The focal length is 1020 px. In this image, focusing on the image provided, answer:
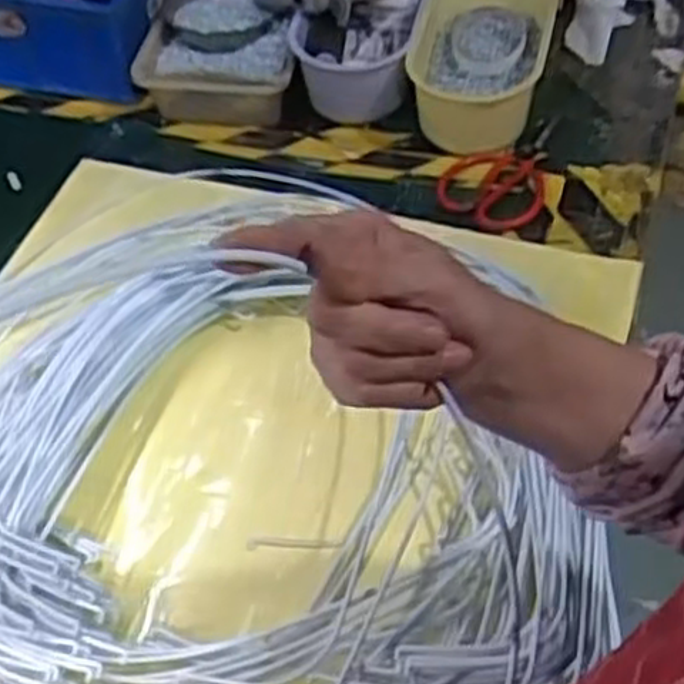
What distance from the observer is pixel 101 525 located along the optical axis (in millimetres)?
826

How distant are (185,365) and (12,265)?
0.268 metres

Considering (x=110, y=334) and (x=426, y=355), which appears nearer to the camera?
(x=426, y=355)

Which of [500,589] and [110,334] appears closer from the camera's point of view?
[500,589]

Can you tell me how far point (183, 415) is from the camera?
34.29 inches

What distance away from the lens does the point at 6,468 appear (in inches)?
30.79

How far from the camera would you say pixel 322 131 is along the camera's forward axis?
3.680 feet

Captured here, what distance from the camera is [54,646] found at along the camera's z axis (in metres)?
0.695

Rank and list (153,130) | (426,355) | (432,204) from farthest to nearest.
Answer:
(153,130) > (432,204) > (426,355)

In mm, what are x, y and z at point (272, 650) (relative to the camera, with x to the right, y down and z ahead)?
(-48, 215, 711)

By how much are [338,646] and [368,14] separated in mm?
732

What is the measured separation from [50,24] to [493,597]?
2.663ft

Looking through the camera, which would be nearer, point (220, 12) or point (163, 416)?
point (163, 416)

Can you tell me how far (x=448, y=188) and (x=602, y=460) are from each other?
609mm

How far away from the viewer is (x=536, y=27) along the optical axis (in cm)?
110.0

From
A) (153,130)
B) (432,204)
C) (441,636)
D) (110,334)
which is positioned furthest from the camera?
(153,130)

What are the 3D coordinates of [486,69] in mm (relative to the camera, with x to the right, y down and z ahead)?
(159, -300, 1123)

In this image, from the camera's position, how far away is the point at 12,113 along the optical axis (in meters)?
1.221

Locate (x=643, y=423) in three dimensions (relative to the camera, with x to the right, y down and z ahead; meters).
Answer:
(0.138, 0.038, 0.468)

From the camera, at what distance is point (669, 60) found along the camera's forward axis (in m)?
1.144

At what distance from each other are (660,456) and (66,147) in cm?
87.9

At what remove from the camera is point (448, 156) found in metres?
1.063

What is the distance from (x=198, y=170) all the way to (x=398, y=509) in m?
0.467
